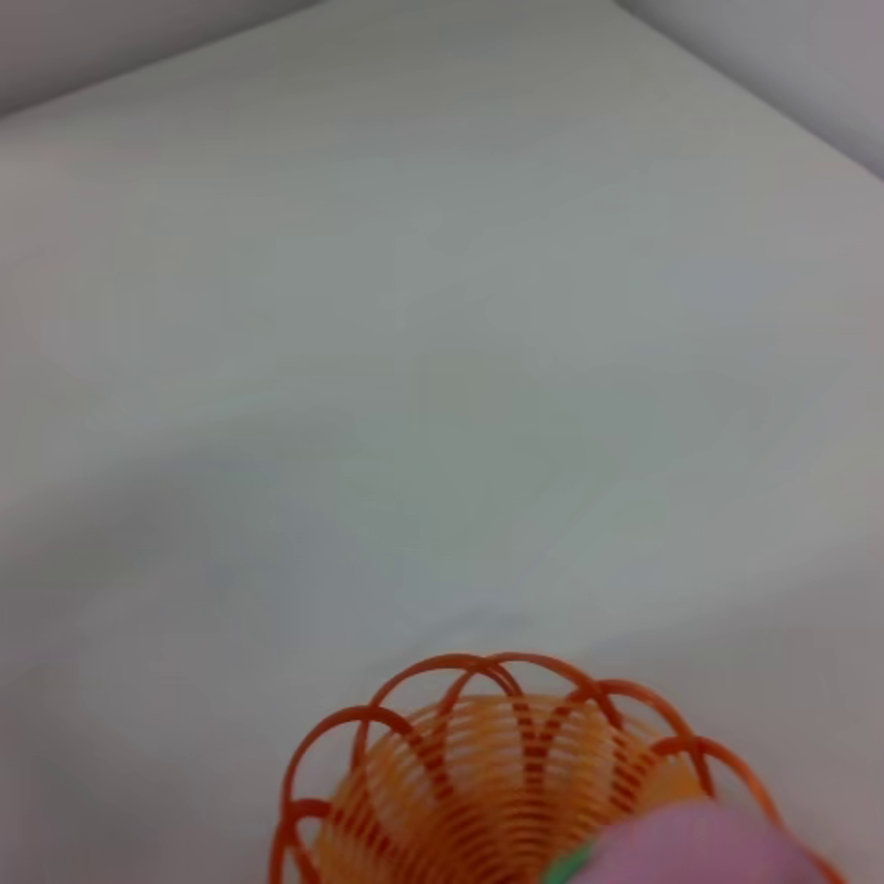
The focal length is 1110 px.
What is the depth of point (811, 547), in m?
0.351
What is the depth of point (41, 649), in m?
0.372
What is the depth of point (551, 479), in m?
0.387
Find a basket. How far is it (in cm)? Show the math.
Position in the image: (487, 756)
Endpoints: (290, 767), (748, 767)
Span in the image = 748 − 290 = 458 px
True span ≈ 12.6 cm
Depth = focal length × true span / span in the image = 1110 × 12.6 / 458 = 30.5 cm
